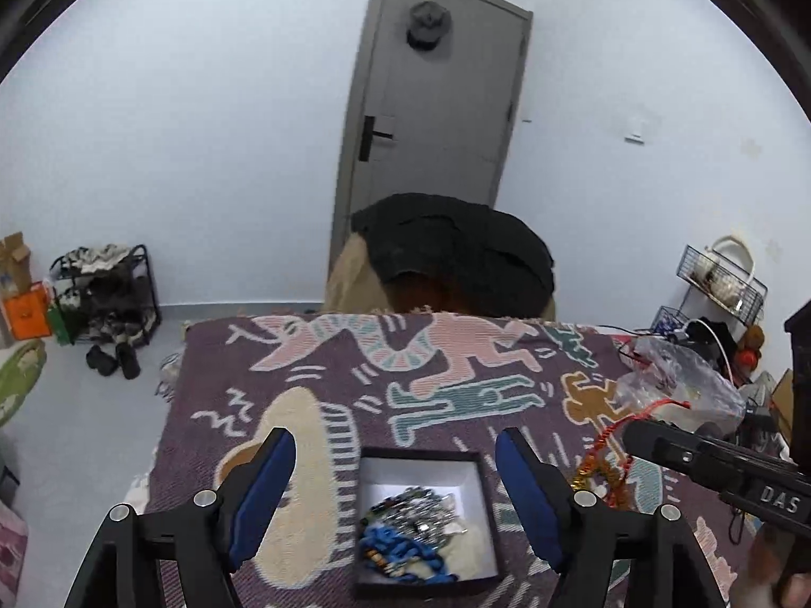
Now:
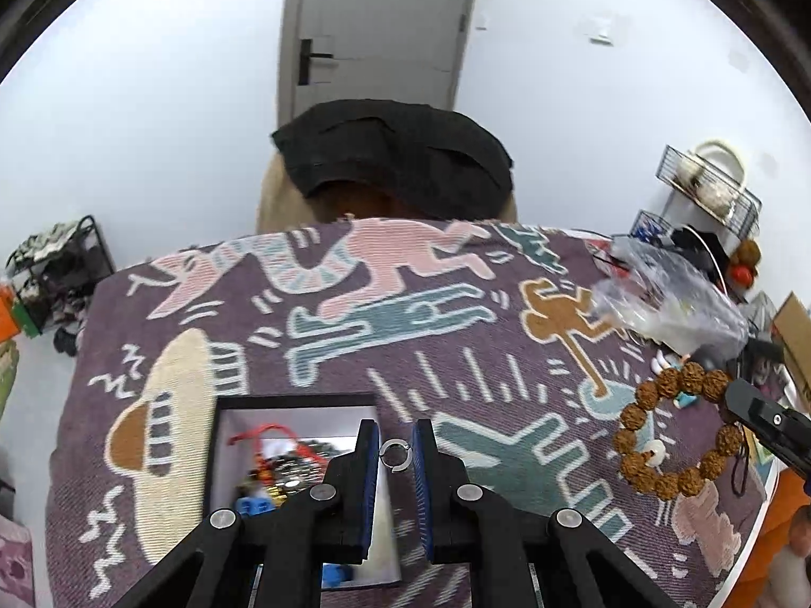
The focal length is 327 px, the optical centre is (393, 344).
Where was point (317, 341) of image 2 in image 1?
[412, 412]
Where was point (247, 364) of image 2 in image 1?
[356, 424]
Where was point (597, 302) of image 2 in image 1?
[621, 391]
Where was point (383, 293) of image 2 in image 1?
[459, 378]
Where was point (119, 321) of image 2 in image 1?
[219, 365]
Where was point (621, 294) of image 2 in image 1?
[640, 385]
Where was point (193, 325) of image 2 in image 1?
[299, 384]
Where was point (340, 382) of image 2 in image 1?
[434, 446]
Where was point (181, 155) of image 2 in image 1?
[241, 209]
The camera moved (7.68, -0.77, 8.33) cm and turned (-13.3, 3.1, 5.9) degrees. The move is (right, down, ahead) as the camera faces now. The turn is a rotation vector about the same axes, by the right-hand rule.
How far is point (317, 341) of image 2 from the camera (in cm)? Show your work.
Same point in image 1: (412, 412)
Lens distortion: small
Corrected for the turn = (412, 412) rotated by (13.3, -3.1, -5.9) degrees = (397, 334)
Shift in x = 397 - 317 = 80 px
Pixels from centre = 397 - 393 = 4 px
Depth = (focal length * move right - pixels from centre * move ahead) / shift = (327 * 7.68 - 4 * 8.33) / 80 = (2511.36 - 33.32) / 80 = 2478.04 / 80 = 31.0 cm
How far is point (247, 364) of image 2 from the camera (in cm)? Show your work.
Same point in image 1: (356, 424)
Lens distortion: too large to triangulate
Estimated depth ~ 27.3 cm
